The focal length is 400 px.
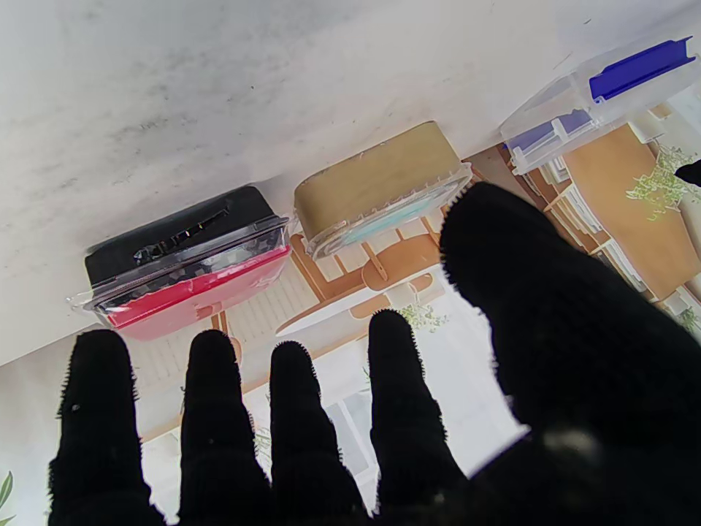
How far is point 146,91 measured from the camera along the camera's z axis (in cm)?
15.5

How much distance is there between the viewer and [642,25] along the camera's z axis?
0.41 m

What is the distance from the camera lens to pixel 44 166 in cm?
16.5

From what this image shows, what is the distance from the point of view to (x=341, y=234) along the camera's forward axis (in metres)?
0.36

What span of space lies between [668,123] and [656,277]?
0.32 m

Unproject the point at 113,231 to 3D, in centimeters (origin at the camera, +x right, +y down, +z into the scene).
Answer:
(-15.5, -2.1, 25.4)

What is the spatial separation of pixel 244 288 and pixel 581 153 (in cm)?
77.5

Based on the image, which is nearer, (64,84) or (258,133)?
(64,84)

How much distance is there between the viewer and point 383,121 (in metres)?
0.32

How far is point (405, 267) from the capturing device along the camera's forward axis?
0.65m

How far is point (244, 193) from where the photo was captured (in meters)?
0.29

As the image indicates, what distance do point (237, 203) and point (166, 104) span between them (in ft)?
0.41

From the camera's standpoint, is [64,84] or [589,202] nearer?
[64,84]

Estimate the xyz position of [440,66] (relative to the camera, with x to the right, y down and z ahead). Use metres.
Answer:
(0.059, -0.131, 0.269)

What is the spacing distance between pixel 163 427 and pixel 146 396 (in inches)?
1.86

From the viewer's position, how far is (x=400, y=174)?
353 mm

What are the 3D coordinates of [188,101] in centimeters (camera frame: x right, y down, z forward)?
(-7.1, -7.1, 17.2)

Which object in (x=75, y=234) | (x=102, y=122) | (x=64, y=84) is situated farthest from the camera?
(x=75, y=234)

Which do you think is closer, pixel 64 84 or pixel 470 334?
pixel 64 84

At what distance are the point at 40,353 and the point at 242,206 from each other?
0.44 metres

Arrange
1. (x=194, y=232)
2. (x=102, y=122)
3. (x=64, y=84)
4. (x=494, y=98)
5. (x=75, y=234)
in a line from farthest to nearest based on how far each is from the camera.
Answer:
(x=494, y=98)
(x=194, y=232)
(x=75, y=234)
(x=102, y=122)
(x=64, y=84)

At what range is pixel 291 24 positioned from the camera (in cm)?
16.1

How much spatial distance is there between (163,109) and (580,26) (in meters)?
0.33
